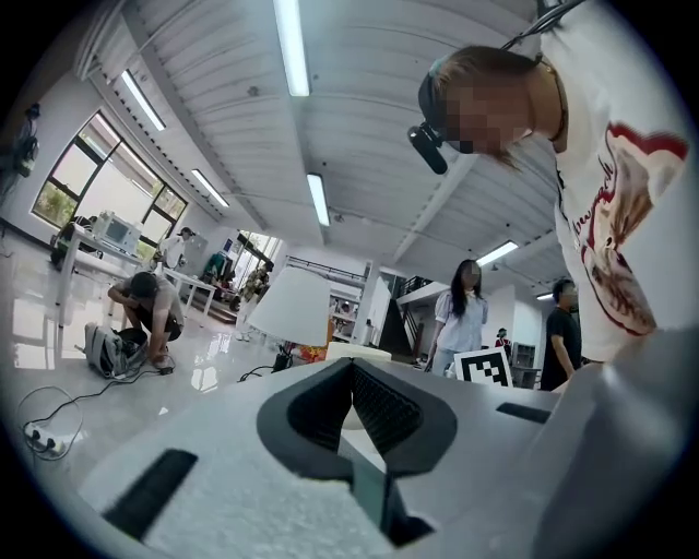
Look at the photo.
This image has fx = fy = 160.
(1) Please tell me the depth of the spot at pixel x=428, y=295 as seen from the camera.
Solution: About 5.07 metres.
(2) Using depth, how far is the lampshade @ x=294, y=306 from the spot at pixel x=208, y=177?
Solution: Close to 4.36 metres.
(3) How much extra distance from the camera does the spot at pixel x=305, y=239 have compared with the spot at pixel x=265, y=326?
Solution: 4.21 metres.
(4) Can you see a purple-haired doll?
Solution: No
